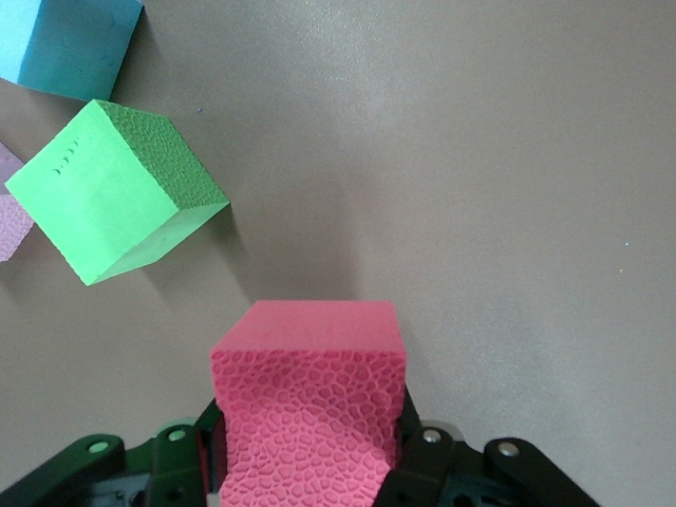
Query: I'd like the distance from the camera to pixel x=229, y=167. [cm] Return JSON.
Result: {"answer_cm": 23.3}
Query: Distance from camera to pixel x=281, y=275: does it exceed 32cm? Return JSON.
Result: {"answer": false}
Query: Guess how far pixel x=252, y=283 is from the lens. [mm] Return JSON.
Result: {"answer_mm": 245}
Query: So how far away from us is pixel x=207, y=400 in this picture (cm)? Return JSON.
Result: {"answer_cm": 26.5}
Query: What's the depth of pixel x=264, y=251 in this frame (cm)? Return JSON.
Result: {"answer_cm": 24.1}
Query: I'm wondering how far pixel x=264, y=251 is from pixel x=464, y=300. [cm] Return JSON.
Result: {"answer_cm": 11.9}
